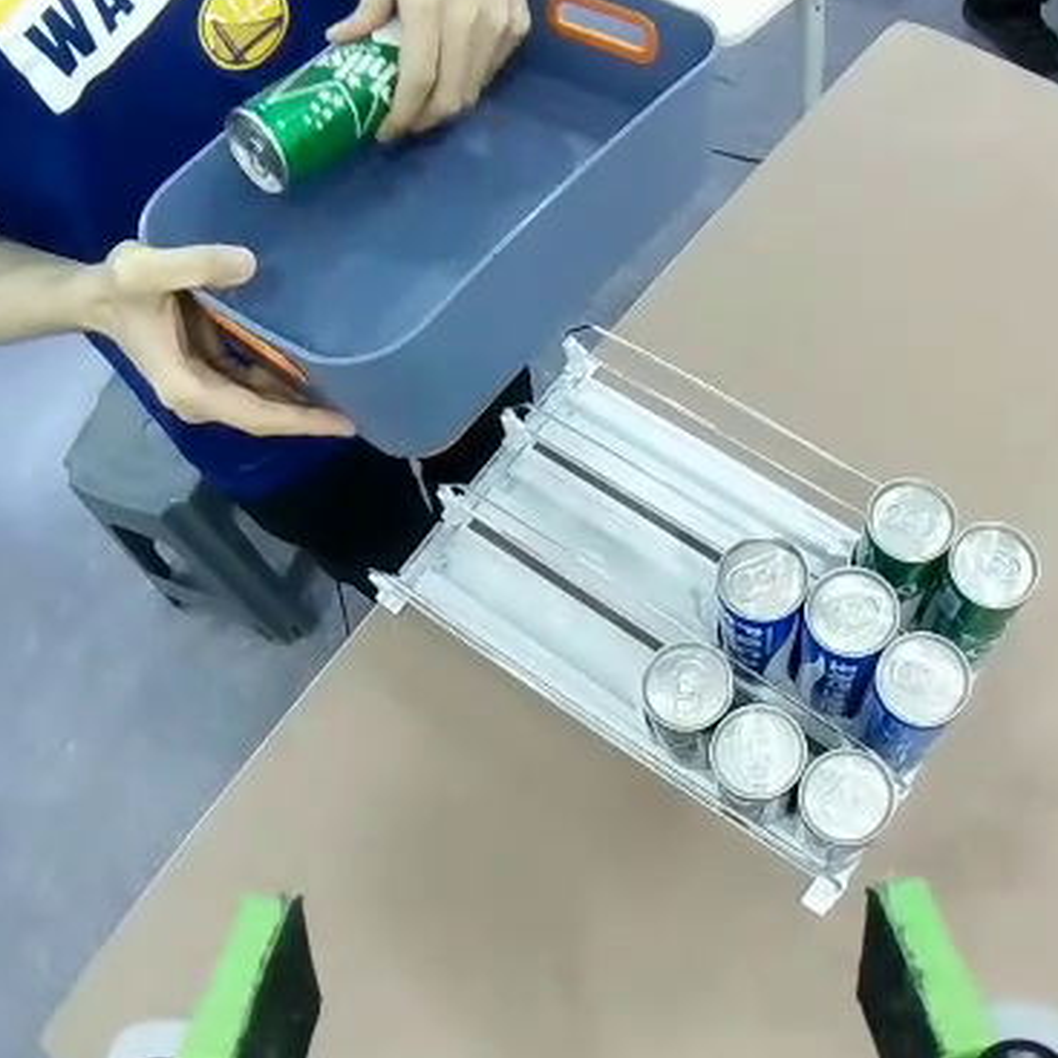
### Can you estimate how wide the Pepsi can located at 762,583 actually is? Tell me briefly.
It's about 1.8 inches across.

